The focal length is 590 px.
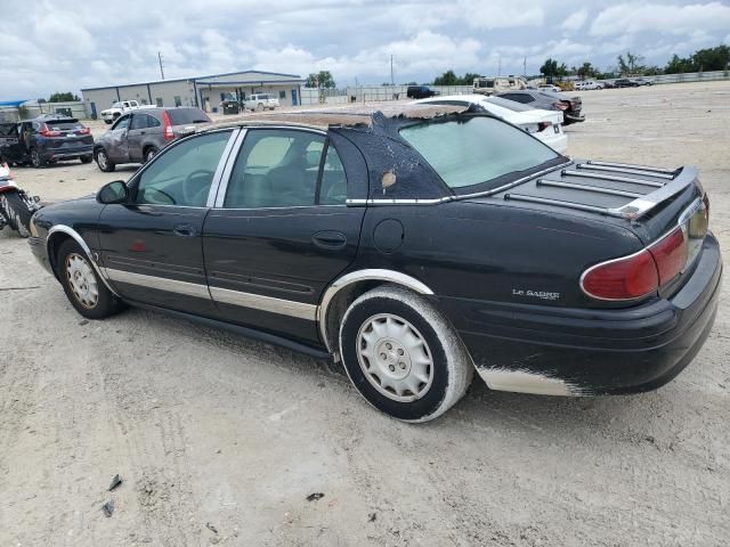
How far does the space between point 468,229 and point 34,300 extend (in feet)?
15.6

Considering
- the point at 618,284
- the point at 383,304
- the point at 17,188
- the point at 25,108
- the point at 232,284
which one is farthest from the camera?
the point at 25,108

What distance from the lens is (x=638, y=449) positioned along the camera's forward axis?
9.39 ft

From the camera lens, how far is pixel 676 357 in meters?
2.57

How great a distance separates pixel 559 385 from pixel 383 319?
2.99ft

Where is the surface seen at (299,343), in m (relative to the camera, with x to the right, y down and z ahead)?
(-0.39, 0.42, 3.56)

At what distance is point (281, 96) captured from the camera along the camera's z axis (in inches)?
3081

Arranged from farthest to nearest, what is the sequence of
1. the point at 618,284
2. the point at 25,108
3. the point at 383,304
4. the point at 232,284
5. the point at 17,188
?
the point at 25,108
the point at 17,188
the point at 232,284
the point at 383,304
the point at 618,284

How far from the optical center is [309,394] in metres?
3.59

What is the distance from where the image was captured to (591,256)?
2436 millimetres

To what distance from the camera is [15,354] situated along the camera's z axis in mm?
4457

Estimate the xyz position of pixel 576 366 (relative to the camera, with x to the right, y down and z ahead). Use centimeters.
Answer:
(91, 40, 256)

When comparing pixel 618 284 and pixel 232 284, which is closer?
pixel 618 284

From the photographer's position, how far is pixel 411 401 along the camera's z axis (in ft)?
10.1

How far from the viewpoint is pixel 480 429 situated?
10.2 ft

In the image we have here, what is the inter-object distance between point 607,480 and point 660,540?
384 millimetres

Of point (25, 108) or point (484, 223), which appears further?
point (25, 108)

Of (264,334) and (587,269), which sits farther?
(264,334)

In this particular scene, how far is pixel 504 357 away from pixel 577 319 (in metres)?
0.40

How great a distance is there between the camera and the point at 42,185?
46.9ft

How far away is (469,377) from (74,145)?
18547 mm

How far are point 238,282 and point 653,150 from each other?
11674 millimetres

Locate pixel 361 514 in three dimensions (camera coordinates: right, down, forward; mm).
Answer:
(-17, 1047, 2580)
